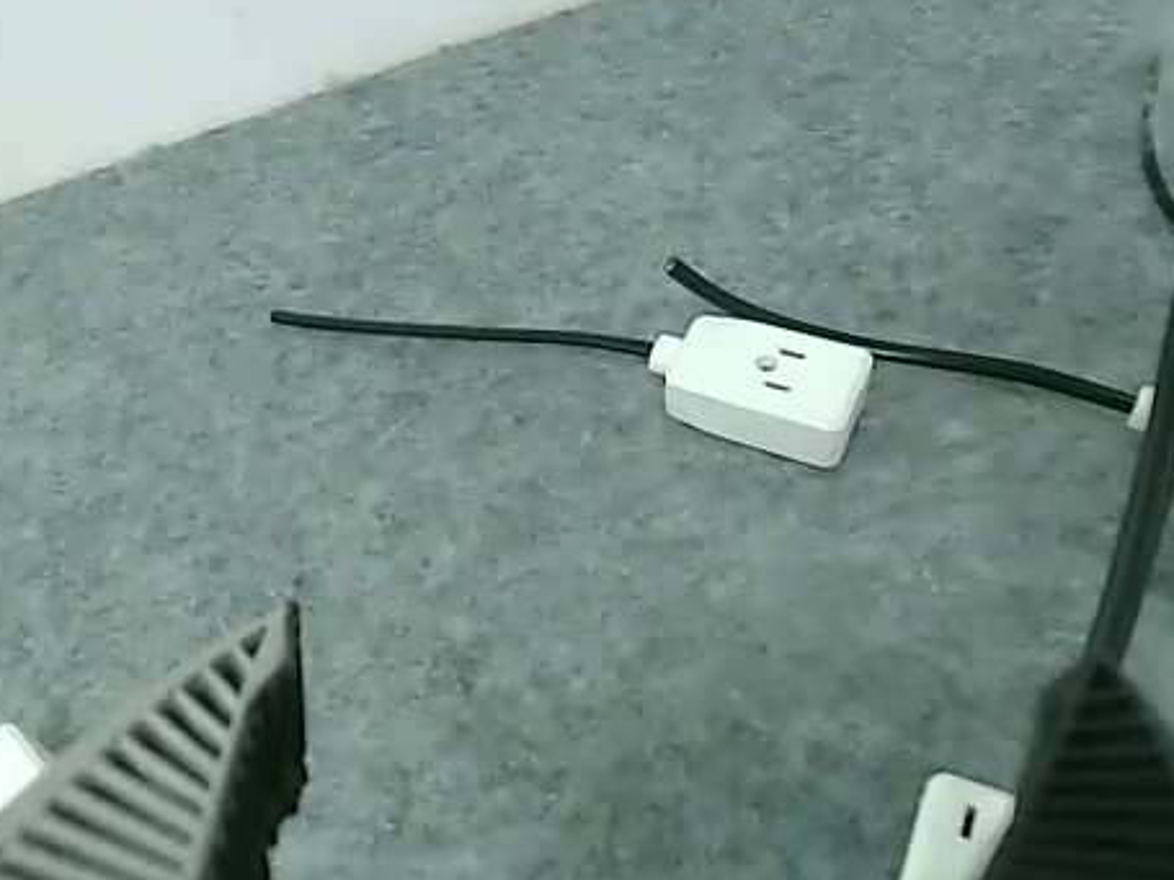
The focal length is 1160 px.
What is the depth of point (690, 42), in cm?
44.8
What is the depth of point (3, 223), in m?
0.447
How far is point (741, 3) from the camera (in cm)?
45.8
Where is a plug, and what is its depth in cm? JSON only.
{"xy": [759, 385], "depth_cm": 31.2}
